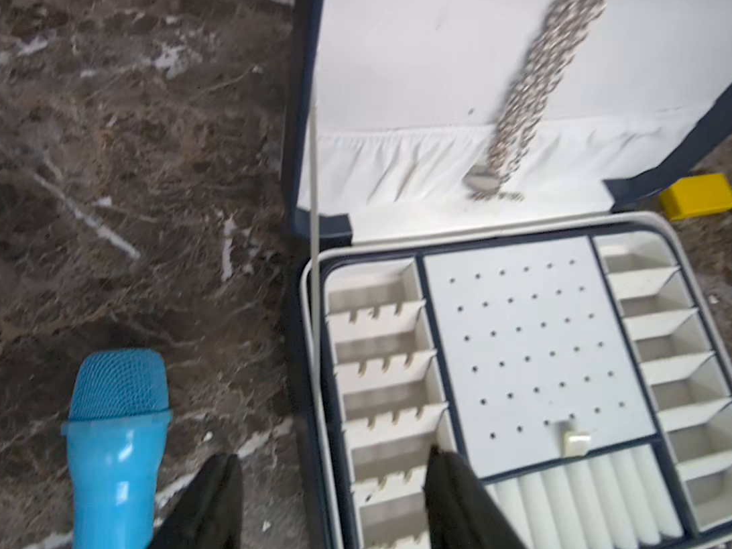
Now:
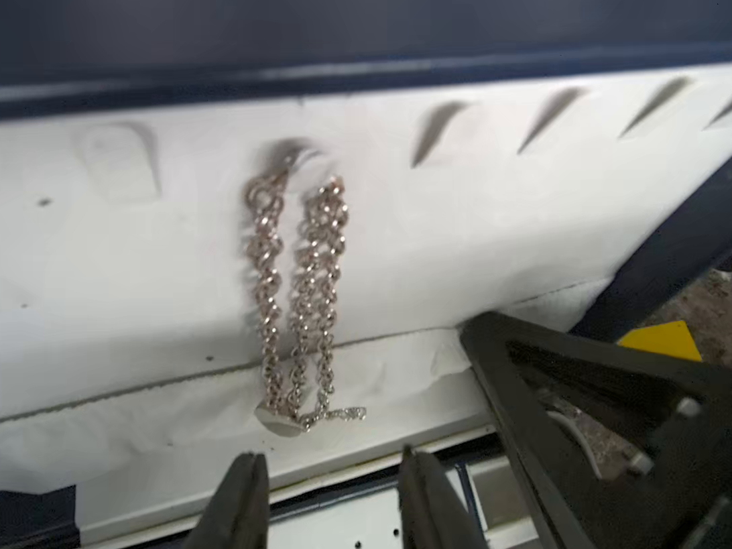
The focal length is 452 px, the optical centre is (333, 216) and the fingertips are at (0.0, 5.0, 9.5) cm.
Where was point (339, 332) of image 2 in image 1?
[548, 107]
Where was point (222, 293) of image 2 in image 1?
[513, 51]
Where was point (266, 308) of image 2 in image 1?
[526, 72]
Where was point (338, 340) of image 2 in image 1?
[545, 114]
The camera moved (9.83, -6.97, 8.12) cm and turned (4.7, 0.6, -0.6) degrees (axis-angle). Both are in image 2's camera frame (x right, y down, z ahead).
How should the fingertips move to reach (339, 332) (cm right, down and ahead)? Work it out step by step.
In image 1: (548, 107)
Lens distortion: small
With the camera's turn undone = (548, 107) rotated by (-4.7, -0.6, 0.6) degrees = (540, 148)
Parallax in x = 540 − 339 = 201 px
Pixels from centre = 540 − 333 = 207 px
Depth = (focal length × move right − pixels from centre × move ahead) / parallax = (452 × 9.83 − 207 × 8.12) / 201 = (4443.16 − 1680.84) / 201 = 2762.32 / 201 = 13.7 cm
Right of the camera ≈ 0.2 cm
Down from the camera ≈ 3.3 cm
Offset = (right, down, depth) − fingertips = (0.2, 3.3, 13.7) − (0.0, 5.0, 9.5) = (0.2, -1.7, 4.2) cm
Is that point where the fingertips would close? no
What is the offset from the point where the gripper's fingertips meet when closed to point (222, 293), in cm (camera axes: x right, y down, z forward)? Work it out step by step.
In image 1: (513, 51)
Lens distortion: small
With the camera's turn undone = (513, 51) rotated by (-4.7, -0.6, 0.6) degrees = (504, 94)
Parallax in x = 504 − 222 = 282 px
Pixels from centre = 504 − 333 = 171 px
Depth = (focal length × move right − pixels from centre × move ahead) / parallax = (452 × 9.83 − 171 × 8.12) / 282 = (4443.16 − 1388.52) / 282 = 3054.64 / 282 = 10.8 cm
Right of the camera = (x − centre x) × depth / focal length = (222 − 333) × 10.8 / 452 = -2.7 cm
Down from the camera = (y − centre y) × depth / focal length = (293 − 216) × 10.8 / 452 = 1.8 cm
Offset = (right, down, depth) − fingertips = (-2.7, 1.8, 10.8) − (0.0, 5.0, 9.5) = (-2.7, -3.2, 1.3) cm
Is that point where the fingertips would close? no
